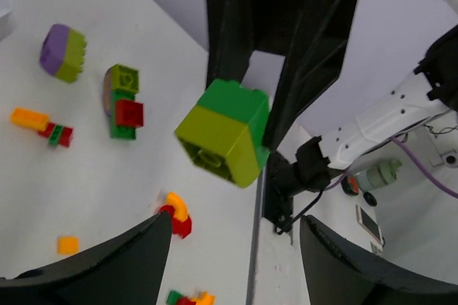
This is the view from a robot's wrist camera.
<question>To make the green cube at pixel [124, 76]'s bounding box enclose the lime green lego at pixel [217, 142] as well, do you extend it on the left or right side?
a. right
b. left</question>
<answer>a. right</answer>
<question>If the robot clears objects from right to left in the image, which does it pick first, the lime green lego at pixel [217, 142] or the purple brick at pixel [52, 57]?
a. the lime green lego
b. the purple brick</question>
<answer>a. the lime green lego</answer>
<question>Hit the green cube at pixel [124, 76] from its left side, as seen in the image: would it move toward the picture's middle?
a. no
b. yes</question>
<answer>b. yes</answer>
<question>Relative to the lime green lego at pixel [217, 142], does the green cube at pixel [124, 76] belong to the background or the foreground of the shot?
a. the foreground
b. the background</question>
<answer>b. the background</answer>
<question>Leaving out the nearer of the purple brick at pixel [52, 57] and the lime green lego at pixel [217, 142] to the camera, is the lime green lego at pixel [217, 142] the one left?
a. yes
b. no</question>
<answer>b. no</answer>
<question>Splitting the photo down the middle, which half would be safe to throw away if the purple brick at pixel [52, 57] is needed, right or left?
a. right
b. left</question>
<answer>a. right</answer>
